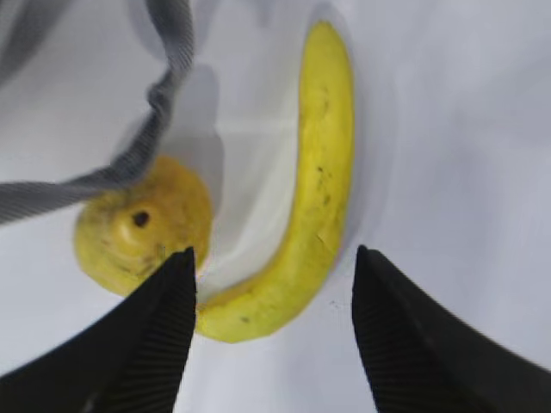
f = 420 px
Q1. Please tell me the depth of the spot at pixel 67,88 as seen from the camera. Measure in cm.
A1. Depth: 28.1cm.

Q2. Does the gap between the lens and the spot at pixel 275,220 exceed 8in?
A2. yes

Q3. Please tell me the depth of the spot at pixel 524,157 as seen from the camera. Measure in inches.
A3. Somewhere near 11.4in.

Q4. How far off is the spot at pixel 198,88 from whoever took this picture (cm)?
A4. Looks like 29.6cm.

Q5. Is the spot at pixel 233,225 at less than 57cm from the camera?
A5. yes

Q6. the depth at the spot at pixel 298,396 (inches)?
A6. That's 11.6in.

